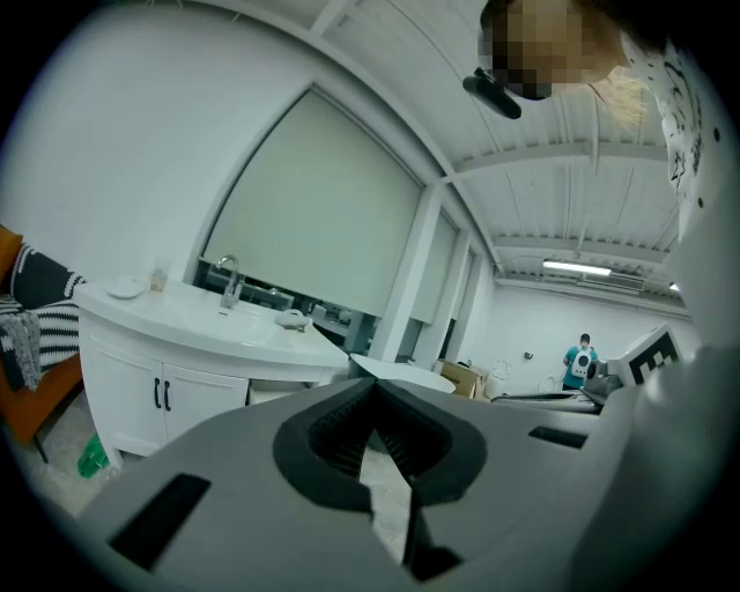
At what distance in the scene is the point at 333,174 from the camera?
119.7cm

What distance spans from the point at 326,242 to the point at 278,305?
2.839ft

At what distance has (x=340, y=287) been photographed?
4.632 ft

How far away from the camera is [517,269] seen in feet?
11.403

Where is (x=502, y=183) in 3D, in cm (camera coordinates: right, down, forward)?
(159.0, -136.1, 162.8)

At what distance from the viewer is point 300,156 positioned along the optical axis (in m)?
1.012

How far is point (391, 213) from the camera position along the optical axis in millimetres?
1630

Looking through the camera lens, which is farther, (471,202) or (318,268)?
(471,202)

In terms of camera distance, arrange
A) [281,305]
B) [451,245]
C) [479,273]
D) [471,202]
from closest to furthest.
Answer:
1. [281,305]
2. [471,202]
3. [451,245]
4. [479,273]

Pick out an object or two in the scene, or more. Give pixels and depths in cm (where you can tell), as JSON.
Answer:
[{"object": "faucet", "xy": [229, 298], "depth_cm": 70.8}, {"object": "vanity", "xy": [174, 382]}]

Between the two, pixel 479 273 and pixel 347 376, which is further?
pixel 479 273

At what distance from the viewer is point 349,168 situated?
4.166 ft

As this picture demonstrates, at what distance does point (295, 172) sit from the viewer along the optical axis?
1024 millimetres

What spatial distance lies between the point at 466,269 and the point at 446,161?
1.985 metres

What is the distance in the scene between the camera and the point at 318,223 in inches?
47.48

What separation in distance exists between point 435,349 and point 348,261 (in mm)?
1752

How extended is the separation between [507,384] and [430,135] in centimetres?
433.5

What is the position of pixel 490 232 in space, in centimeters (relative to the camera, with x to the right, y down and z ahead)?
(213.4, -110.6, 270.2)
